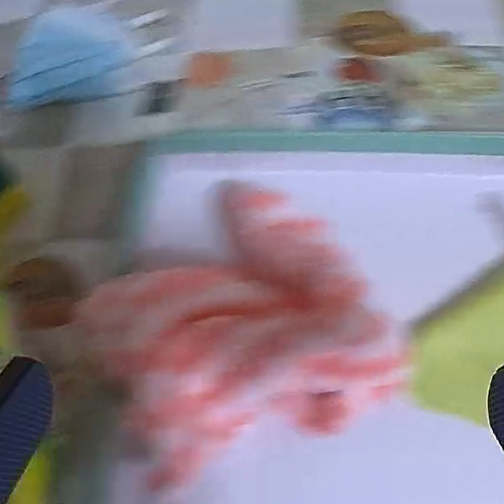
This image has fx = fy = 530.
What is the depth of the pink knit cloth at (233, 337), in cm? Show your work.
Physical size ≈ 10.0 cm
Endpoints: (126, 406), (351, 262)
Apparent size = sqrt((351 - 126)^2 + (406 - 262)^2) = 267 px
Depth = focal length * physical size / apparent size = 530 * 10.0 / 267 = 19.9 cm
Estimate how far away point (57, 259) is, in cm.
26.7
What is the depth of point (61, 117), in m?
0.31
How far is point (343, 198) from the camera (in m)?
0.26
